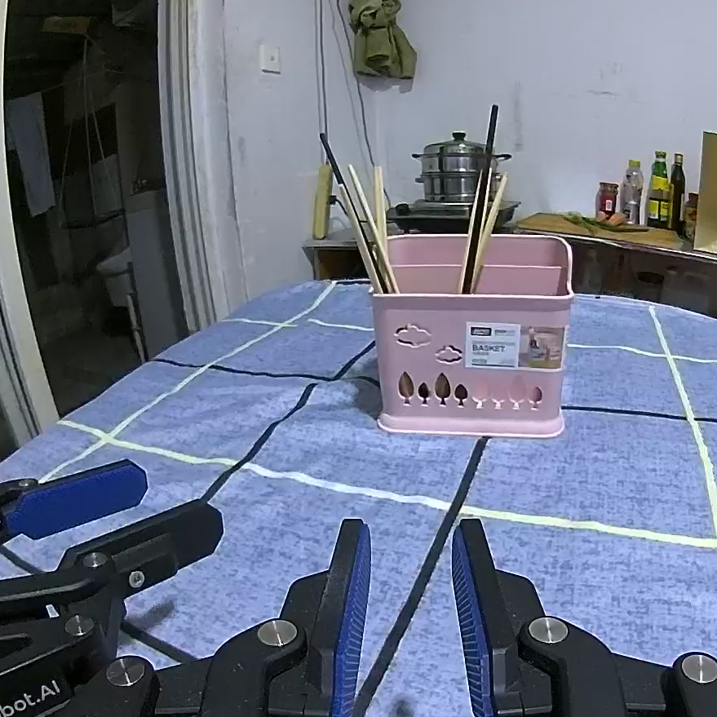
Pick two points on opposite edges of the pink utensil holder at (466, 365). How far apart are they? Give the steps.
True span ≈ 13.7 cm
Opposite edges: (375, 333), (566, 336)
Span in the image = √((566 − 375)² + (336 − 333)²) = 191 px
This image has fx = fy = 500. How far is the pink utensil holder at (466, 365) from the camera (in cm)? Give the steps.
Depth = focal length × true span / span in the image = 500 × 13.7 / 191 = 35.9 cm
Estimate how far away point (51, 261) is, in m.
2.672
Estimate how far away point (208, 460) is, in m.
0.362
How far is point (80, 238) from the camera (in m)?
2.741
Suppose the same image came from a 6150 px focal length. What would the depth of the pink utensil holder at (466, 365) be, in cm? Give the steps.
Depth = focal length × true span / span in the image = 6150 × 13.7 / 191 = 441.1 cm
